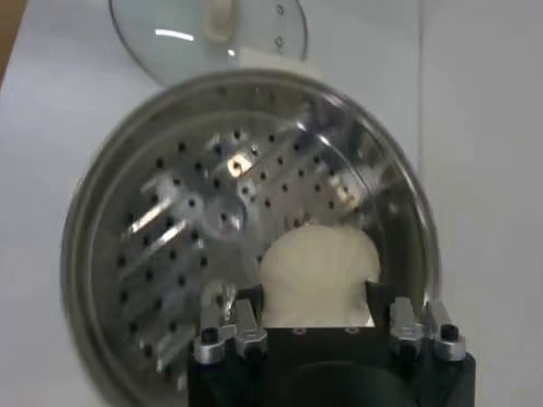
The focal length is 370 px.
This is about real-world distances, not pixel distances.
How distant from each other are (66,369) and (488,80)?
0.660 metres

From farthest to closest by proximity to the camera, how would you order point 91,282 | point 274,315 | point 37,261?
point 37,261
point 91,282
point 274,315

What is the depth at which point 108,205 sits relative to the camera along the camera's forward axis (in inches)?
11.95

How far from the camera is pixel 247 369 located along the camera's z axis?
0.140 m

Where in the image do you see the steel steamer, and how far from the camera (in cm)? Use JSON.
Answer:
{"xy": [87, 254], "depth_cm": 27.3}

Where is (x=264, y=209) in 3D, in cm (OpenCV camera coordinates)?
(-0.6, 0.6, 34.9)

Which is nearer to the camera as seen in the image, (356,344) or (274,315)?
(356,344)

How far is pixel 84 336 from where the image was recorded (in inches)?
8.91

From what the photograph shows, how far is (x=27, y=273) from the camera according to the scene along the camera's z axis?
0.410 metres

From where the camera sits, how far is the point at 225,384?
0.132 m

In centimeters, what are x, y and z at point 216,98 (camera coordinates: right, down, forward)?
(-4.7, -9.1, 32.2)

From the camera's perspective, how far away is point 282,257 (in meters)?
0.240

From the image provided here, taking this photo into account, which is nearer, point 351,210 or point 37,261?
point 351,210

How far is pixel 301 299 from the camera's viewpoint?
0.746 ft

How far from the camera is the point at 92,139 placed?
1.506ft

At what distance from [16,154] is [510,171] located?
611 mm

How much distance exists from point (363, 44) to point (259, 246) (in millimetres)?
459

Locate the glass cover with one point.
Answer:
[209,28]

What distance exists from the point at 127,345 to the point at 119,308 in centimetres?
2.9
